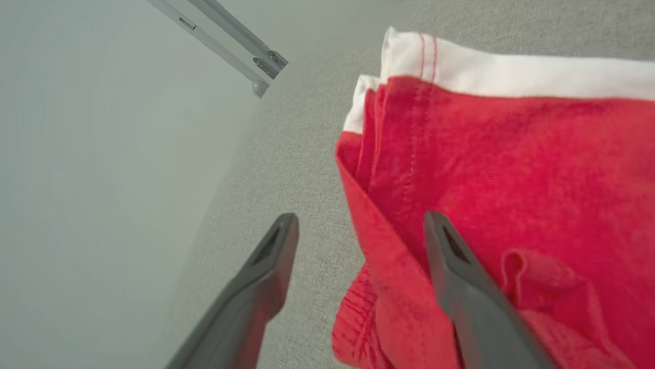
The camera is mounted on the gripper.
The z-distance from the camera to pixel (457, 279) is 0.08 m.
From the lens, pixel (239, 318) is about 0.07 m away.
Looking through the camera, pixel (322, 167) is about 0.29 m away.
Taking depth into account, pixel (239, 318) and pixel (280, 23) are 0.90 m apart.
